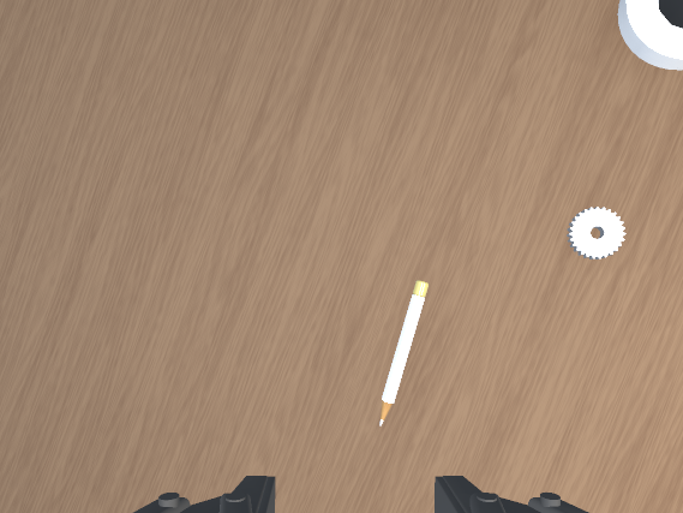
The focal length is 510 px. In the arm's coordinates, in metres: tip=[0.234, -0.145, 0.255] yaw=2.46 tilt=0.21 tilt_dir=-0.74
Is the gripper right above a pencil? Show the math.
Pencil: at (403, 347)
Spot straight below the gripper: (404, 365)
Offset right in the image ≈ 0.000 m
Offset up in the image ≈ 0.014 m
Image right, in the arm's axes = (cos(yaw), sin(yaw)) = (cos(2.46), sin(2.46)) = (-0.777, 0.630)
Image up, in the arm's axes = (-sin(yaw), cos(yaw)) = (-0.630, -0.777)
Move = offset right × image right + offset up × image up = 0.000 × (-0.777, 0.630) + 0.014 × (-0.630, -0.777) = (-0.009, -0.011) m
New position = tip + move = (0.234, -0.145) + (-0.009, -0.011) = (0.225, -0.156) m
Length of the move = √((-0.009)² + (-0.011)²) = 0.014 m
Lined up (within 0.02 m)? 0.014 < 0.02, so yes
